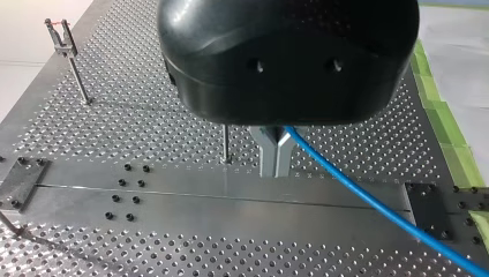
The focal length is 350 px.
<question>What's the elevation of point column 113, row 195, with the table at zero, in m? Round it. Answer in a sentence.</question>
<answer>Its height is 0.00 m.</answer>
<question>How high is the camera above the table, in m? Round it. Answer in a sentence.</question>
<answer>It's 0.46 m up.</answer>
